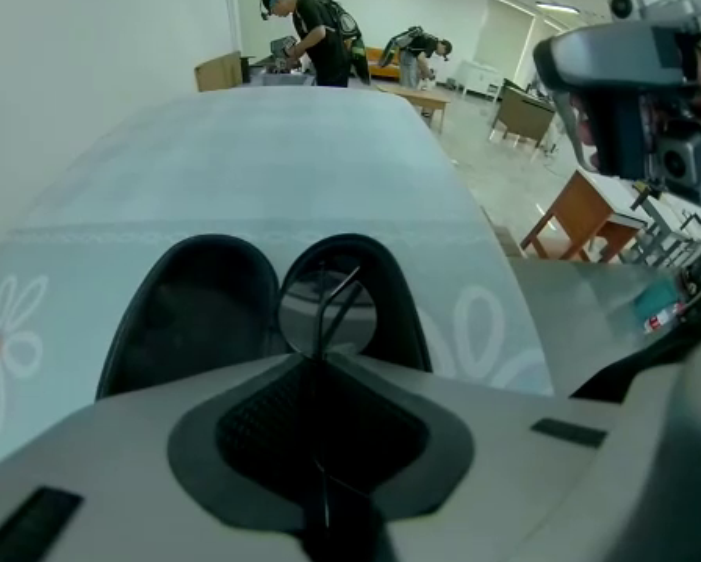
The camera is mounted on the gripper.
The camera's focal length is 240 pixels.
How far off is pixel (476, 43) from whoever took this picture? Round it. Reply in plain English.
Looking through the camera, pixel (476, 43) is about 301 centimeters away.
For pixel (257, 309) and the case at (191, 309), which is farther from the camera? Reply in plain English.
Ranking pixel (257, 309) and the case at (191, 309) by depth, the farther comes out as pixel (257, 309).
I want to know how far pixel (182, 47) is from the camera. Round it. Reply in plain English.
The camera depth at pixel (182, 47) is 55 centimeters.
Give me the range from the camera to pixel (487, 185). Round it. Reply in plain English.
From the viewpoint of this photo, pixel (487, 185) is 211 centimeters away.
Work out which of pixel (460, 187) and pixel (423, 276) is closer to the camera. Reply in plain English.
Of pixel (460, 187) and pixel (423, 276), the one in front from the camera's view is pixel (423, 276).
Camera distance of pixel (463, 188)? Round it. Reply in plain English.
In camera coordinates, pixel (463, 188) has a depth of 24 centimeters.
